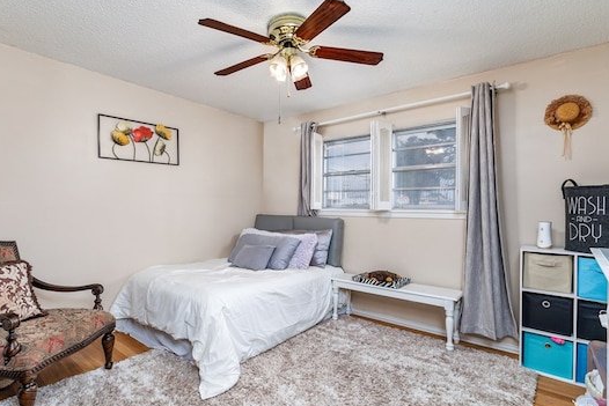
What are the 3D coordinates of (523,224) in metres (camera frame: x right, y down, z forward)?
(1.84, 0.19, 2.91)

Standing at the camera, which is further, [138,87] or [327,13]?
[138,87]

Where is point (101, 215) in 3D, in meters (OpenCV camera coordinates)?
(-1.92, 0.12, 3.02)

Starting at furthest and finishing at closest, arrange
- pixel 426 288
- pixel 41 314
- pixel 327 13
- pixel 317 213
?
pixel 317 213
pixel 426 288
pixel 41 314
pixel 327 13

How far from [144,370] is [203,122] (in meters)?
2.72

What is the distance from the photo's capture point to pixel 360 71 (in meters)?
3.03

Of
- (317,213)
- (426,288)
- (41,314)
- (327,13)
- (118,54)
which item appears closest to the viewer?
(327,13)

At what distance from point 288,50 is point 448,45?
4.19 feet

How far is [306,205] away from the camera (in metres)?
4.14

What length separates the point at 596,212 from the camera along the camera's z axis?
239 cm

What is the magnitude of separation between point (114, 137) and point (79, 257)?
45.9 inches

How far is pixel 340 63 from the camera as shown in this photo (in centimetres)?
283

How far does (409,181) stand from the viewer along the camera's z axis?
11.9ft

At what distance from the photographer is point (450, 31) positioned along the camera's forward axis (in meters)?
2.40

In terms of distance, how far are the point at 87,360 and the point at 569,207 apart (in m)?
3.84

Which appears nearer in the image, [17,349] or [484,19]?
[17,349]

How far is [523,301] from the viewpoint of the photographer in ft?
8.65

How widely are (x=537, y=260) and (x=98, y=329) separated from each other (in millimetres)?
3221

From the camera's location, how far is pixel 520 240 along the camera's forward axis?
9.59 ft

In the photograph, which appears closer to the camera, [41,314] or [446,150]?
[41,314]

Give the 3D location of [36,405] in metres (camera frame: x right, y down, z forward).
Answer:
(-1.66, 1.25, 1.94)

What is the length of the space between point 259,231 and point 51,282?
2041 mm

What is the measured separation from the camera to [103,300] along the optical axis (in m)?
3.06
